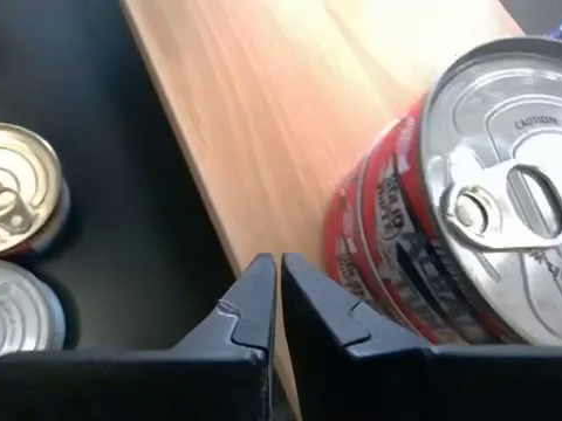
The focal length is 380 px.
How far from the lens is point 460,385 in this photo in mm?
36

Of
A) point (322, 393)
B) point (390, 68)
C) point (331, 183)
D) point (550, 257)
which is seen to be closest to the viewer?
point (322, 393)

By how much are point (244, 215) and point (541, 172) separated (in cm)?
9.0

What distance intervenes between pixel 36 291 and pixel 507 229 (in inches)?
9.26

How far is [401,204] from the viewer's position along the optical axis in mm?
98

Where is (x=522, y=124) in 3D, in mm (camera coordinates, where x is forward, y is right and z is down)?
(109, 66, -24)

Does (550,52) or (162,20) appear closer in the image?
(550,52)

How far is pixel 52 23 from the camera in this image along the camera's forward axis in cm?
31.9

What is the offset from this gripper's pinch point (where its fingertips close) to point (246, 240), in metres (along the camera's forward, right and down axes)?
(0.028, -0.014, -0.008)

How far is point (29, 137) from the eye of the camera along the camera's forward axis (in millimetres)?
229

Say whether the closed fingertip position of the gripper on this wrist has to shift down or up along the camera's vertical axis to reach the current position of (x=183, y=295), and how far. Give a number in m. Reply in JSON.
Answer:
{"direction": "down", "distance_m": 0.041}

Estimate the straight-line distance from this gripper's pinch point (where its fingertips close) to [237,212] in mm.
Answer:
40

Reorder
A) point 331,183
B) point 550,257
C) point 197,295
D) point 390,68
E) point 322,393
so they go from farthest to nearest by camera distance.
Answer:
point 197,295 → point 390,68 → point 331,183 → point 550,257 → point 322,393

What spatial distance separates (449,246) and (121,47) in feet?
1.106

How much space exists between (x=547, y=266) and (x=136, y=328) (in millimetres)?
231

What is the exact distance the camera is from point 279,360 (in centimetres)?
12.2

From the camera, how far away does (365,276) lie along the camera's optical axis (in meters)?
0.112

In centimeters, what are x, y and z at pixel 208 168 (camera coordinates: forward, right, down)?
(14.4, -2.8, -1.6)

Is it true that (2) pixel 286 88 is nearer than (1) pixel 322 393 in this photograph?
No

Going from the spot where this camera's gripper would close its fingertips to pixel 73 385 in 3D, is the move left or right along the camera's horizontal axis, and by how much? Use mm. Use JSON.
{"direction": "left", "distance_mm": 20}

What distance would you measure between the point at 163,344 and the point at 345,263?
179 millimetres

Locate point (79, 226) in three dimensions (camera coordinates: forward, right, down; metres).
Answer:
(0.262, -0.146, 0.011)

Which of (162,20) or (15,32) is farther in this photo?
(15,32)

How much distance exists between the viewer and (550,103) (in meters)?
0.113

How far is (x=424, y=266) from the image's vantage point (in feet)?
0.308

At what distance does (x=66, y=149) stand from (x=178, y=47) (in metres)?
0.171

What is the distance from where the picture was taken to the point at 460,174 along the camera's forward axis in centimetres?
9.8
